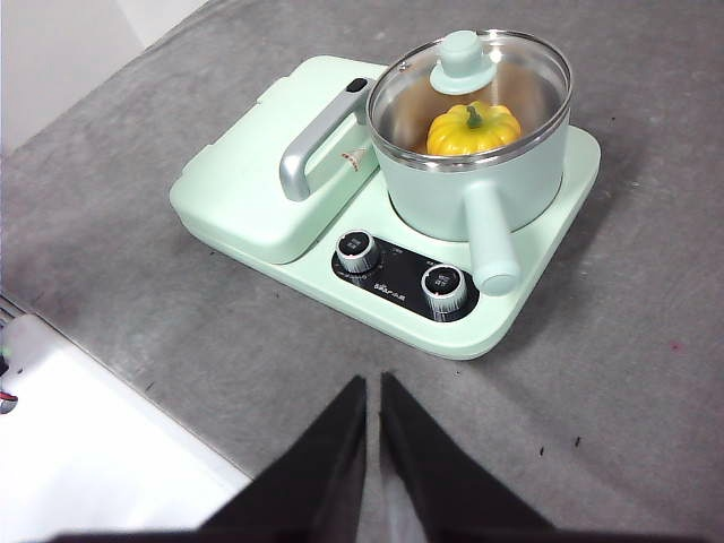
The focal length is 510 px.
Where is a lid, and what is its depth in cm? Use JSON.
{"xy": [509, 68], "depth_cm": 41.3}
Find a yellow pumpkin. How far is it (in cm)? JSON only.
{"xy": [479, 127], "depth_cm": 42.7}
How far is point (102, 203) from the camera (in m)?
0.667
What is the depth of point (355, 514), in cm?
10.4
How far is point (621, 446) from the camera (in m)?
0.355
